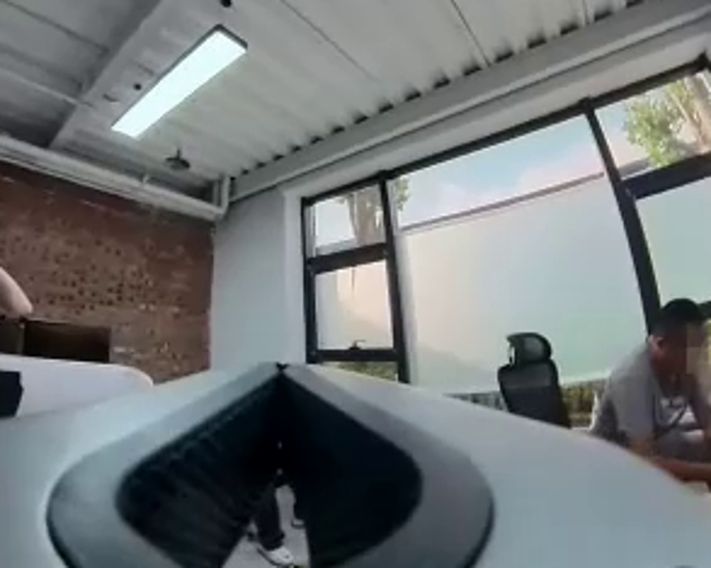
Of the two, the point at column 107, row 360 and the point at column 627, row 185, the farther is the point at column 627, row 185.
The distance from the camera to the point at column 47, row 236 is 2.33m.
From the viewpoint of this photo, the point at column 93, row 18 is 1.28m away.
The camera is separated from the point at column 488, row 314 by 2.57m.
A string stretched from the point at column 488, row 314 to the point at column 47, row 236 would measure 3.44m.
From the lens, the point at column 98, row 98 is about 1.70m away.
